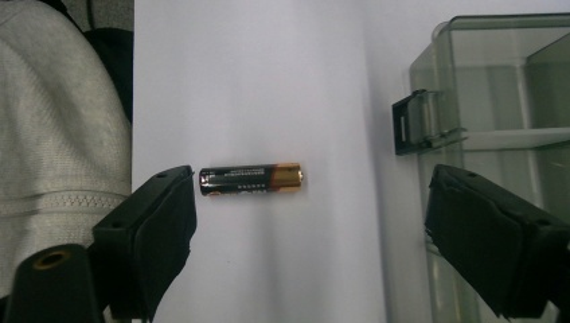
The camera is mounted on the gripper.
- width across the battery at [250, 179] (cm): 1.2
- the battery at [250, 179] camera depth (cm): 14.1
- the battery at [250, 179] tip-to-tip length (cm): 5.0
